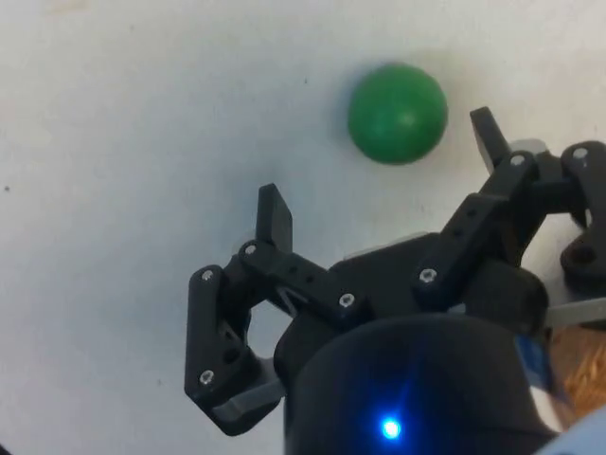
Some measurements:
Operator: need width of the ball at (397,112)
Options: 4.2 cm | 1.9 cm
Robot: 4.2 cm
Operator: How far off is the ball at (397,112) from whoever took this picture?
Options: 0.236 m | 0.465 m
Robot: 0.236 m
